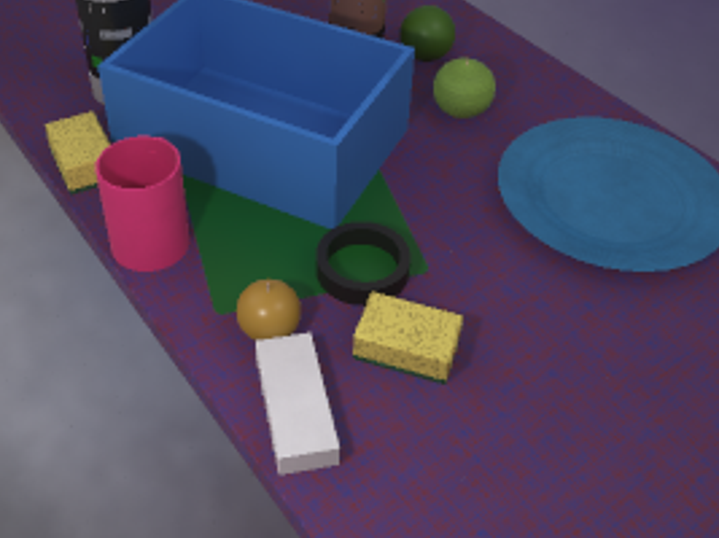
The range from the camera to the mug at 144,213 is 91.2 cm.
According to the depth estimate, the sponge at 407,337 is 88.2 cm from the camera.
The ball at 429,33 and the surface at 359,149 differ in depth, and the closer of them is the surface at 359,149.
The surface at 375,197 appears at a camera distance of 106.3 cm.
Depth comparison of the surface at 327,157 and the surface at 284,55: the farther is the surface at 284,55.
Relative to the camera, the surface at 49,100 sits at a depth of 116.4 cm.
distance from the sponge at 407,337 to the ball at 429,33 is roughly 48.7 cm
